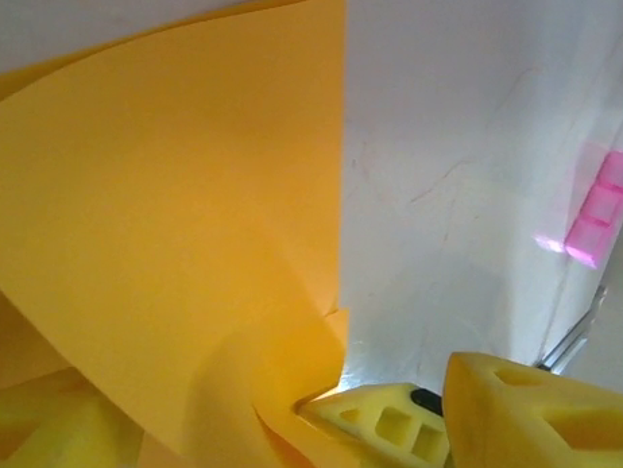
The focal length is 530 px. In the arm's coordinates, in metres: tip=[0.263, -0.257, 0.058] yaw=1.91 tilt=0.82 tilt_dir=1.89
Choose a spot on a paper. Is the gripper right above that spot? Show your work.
Paper: pixel (144, 197)
Spot straight below the gripper: (173, 293)
Offset right in the picture ≈ -0.002 m
Offset up in the picture ≈ 0.024 m
Picture right, in the arm's axes = (cos(yaw), sin(yaw)) = (cos(1.91), sin(1.91)) = (-0.333, 0.943)
Picture up, in the arm's axes = (-sin(yaw), cos(yaw)) = (-0.943, -0.333)
Move = offset right × picture right + offset up × picture up = -0.002 × (-0.333, 0.943) + 0.024 × (-0.943, -0.333) = (-0.022, -0.010) m
Goal = tip + move = (0.263, -0.257) + (-0.022, -0.010) = (0.241, -0.267) m
Length of the move = √((-0.022)² + (-0.010)²) = 0.024 m
Lined up (within 0.02 m)? 0.024 ≥ 0.02, so no
